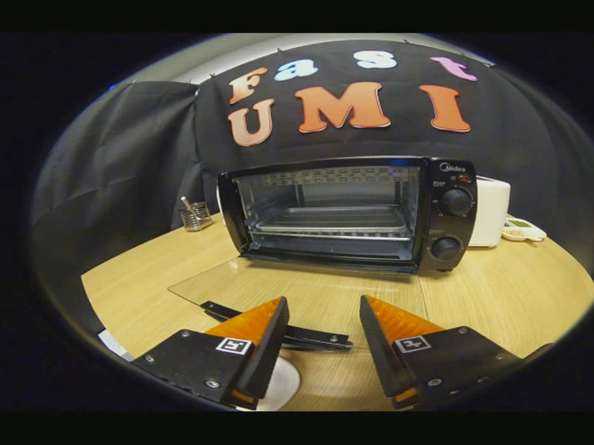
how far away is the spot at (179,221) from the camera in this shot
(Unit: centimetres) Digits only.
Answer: 104.6
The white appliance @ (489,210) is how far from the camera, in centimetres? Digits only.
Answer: 21.3
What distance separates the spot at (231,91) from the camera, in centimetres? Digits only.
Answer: 88.8
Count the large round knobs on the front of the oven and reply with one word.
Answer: Two
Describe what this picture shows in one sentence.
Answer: A two-jawed gripper points toward an open black toaster oven on a wooden table, with colorful letters on a black cloth behind it.
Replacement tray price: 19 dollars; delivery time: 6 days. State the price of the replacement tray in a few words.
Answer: 19 dollars
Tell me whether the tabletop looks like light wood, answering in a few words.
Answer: Yes, it does.
